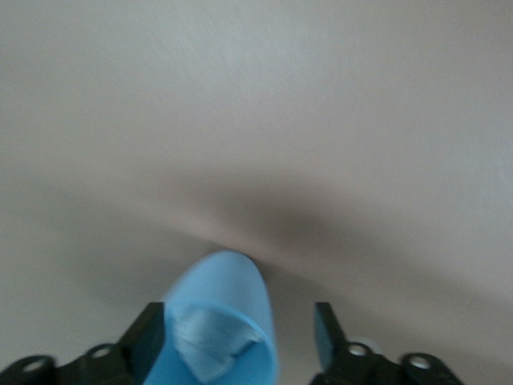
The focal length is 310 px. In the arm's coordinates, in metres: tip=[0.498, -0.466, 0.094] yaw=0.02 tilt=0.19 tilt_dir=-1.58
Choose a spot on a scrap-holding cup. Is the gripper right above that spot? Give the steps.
Scrap-holding cup: at (228, 285)
Spot straight below the gripper: (239, 311)
Gap right in the picture ≈ -0.009 m
Gap up in the picture ≈ -0.001 m
Picture right, in the arm's axes = (cos(yaw), sin(yaw)) = (cos(0.02), sin(0.02)) = (1.000, 0.020)
Picture up, in the arm's axes = (-sin(yaw), cos(yaw)) = (-0.020, 1.000)
Move = gap right * picture right + gap up * picture up = -0.009 * (1.000, 0.020) + (-0.001) * (-0.020, 1.000) = (-0.009, -0.001) m
New position = tip + move = (0.498, -0.466) + (-0.009, -0.001) = (0.489, -0.467) m
Length of the move = sqrt((-0.009)^2 + (-0.001)^2) = 0.009 m
Lined up (within 0.02 m)? 0.009 < 0.02, so yes
